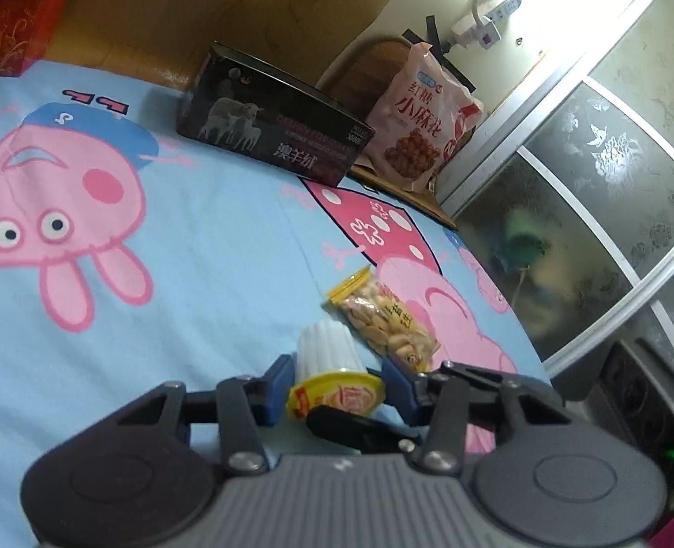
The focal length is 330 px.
The depth of point 323,81 is 45 cm.
The depth of point 112,386 is 10 cm.
The depth of point 565,175 is 55 cm.
